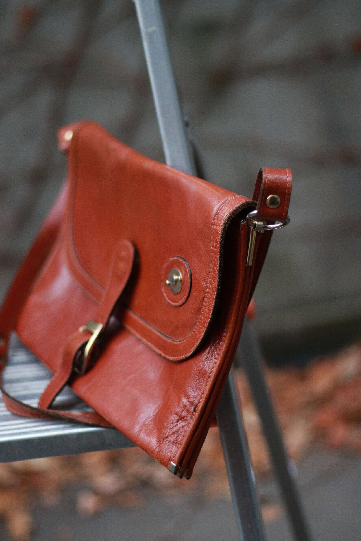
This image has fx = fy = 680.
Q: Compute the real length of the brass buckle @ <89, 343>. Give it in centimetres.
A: About 4.7cm.
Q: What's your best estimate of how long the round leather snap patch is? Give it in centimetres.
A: It's 3.8cm long.
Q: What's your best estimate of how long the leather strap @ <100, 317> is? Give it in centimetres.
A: It measures roughly 15.6cm.
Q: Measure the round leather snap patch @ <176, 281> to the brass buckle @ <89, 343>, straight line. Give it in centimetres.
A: roughly 10.2cm
